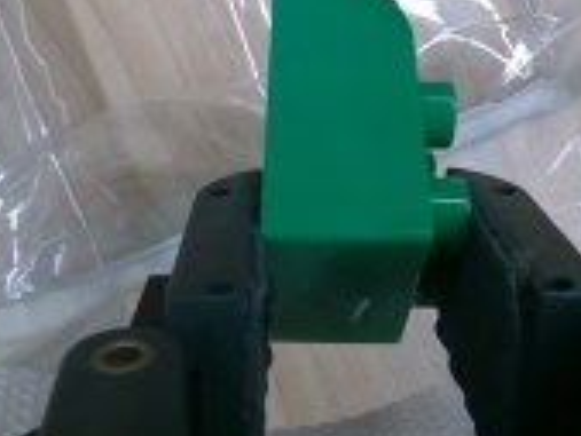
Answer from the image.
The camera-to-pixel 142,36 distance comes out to 226 mm.
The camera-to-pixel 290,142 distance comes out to 92 mm.
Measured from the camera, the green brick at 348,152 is 92 mm away.
